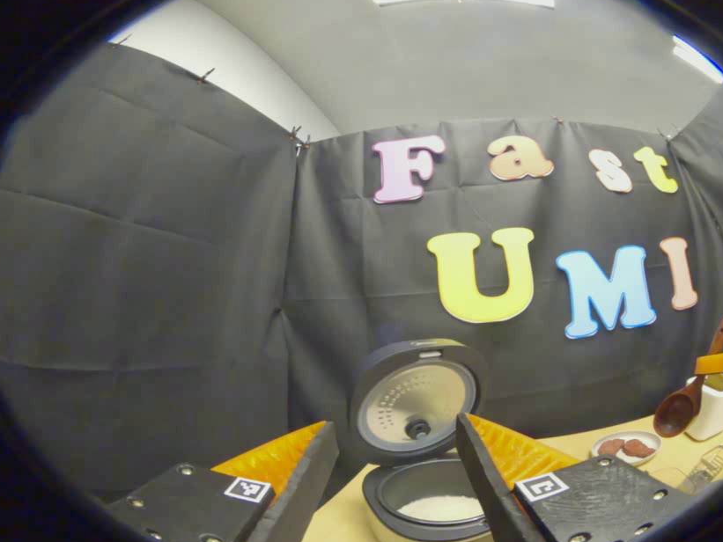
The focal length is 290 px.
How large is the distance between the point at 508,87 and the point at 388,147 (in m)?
1.99

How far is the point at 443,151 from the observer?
1.01 meters

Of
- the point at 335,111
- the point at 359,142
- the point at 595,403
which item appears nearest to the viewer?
the point at 595,403

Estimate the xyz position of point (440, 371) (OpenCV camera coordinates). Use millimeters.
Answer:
(114, 170, 378)

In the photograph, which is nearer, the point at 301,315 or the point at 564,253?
the point at 564,253

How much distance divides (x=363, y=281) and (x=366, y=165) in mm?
556

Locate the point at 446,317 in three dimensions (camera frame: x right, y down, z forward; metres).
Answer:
(0.254, 0.159, 0.811)

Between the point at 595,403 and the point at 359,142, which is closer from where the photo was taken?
the point at 595,403

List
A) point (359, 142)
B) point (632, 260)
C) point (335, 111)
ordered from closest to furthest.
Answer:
point (632, 260) → point (359, 142) → point (335, 111)

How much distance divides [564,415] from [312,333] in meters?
0.90

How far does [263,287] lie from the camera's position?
926 mm

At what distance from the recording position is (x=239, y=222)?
0.88 metres

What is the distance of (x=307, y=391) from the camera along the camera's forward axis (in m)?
0.88

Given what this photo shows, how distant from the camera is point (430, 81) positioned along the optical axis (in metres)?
2.05

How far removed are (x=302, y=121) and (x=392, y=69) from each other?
1019 mm

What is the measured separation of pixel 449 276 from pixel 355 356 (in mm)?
418

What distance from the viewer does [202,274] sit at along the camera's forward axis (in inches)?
28.32

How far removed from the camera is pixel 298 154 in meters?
1.25

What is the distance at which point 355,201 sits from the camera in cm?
105.0

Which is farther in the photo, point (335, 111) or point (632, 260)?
point (335, 111)

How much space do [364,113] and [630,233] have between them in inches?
115.60

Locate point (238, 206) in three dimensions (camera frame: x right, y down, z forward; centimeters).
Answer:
(-43.2, -25.4, 89.0)

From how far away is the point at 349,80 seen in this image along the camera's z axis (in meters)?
2.16
